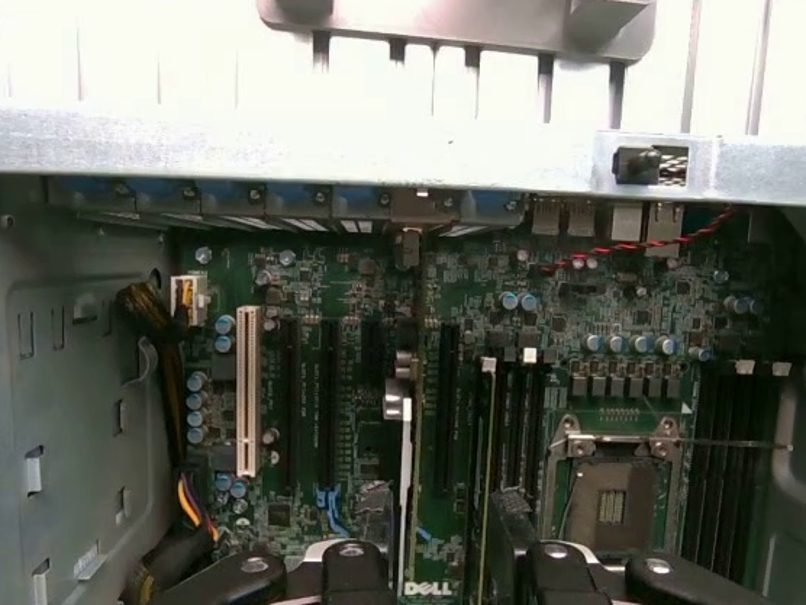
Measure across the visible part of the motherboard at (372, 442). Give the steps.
True size ≈ 27.5 cm
Endpoints: (192, 453), (697, 425)
Size in the image = √((697 - 192)² + (453 - 425)²) = 506 px
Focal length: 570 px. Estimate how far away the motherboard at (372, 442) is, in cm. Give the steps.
Depth = focal length · true size / size in the image = 570 · 27.5 / 506 = 31.0 cm
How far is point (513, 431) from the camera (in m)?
0.305
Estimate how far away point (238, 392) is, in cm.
28.5
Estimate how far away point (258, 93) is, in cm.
29.4
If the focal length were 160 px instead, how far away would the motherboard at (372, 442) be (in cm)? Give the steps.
Depth = focal length · true size / size in the image = 160 · 27.5 / 506 = 8.7 cm
